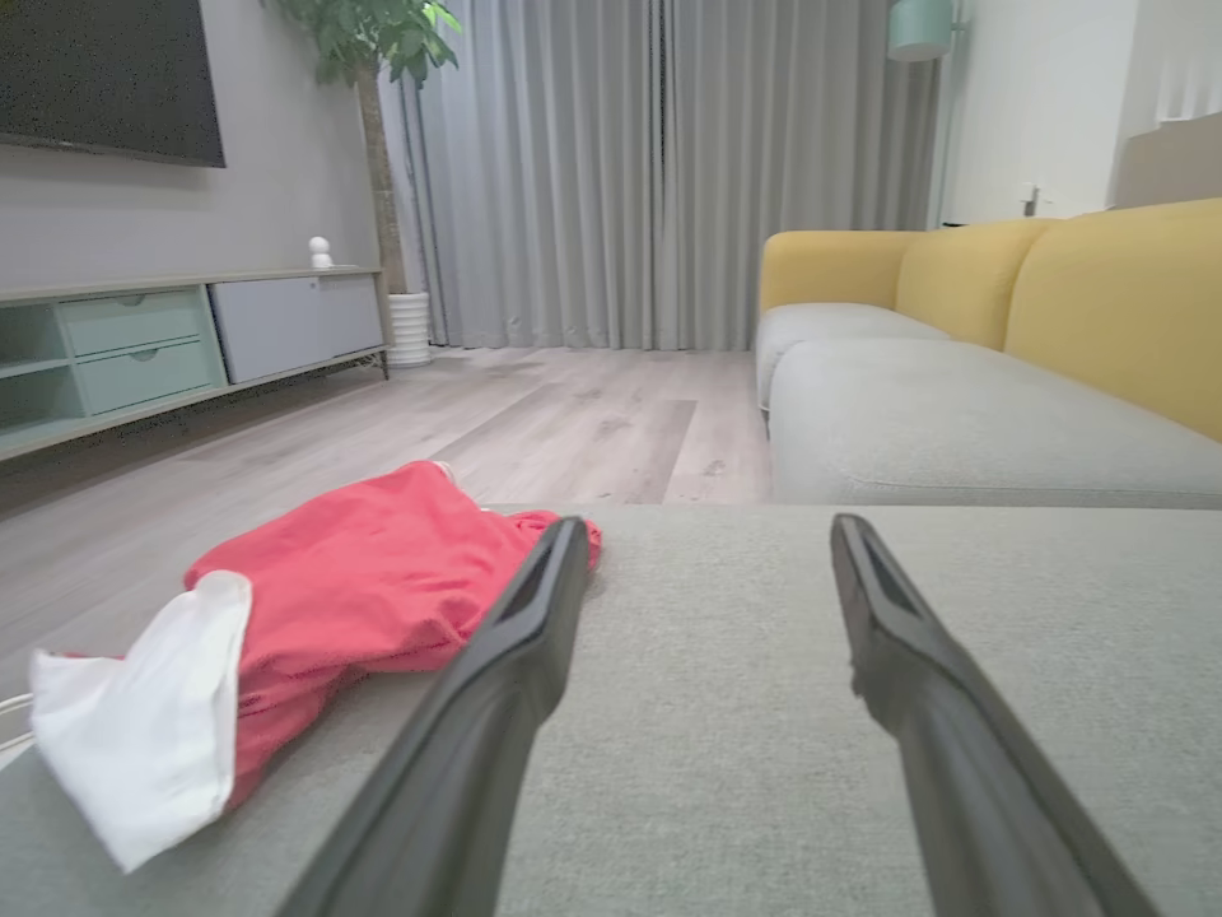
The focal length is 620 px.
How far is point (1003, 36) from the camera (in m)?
2.442
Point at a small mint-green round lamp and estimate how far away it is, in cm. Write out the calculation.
Location: (928, 40)
Edges: (890, 31), (952, 31)
Size in pixels = 952 - 890 = 62 px
Actual size ≈ 27.7 cm
Depth = focal length × actual size / size in pixels = 620 × 27.7 / 62 = 277.0 cm
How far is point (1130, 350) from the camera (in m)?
1.102
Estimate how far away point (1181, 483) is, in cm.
68.5
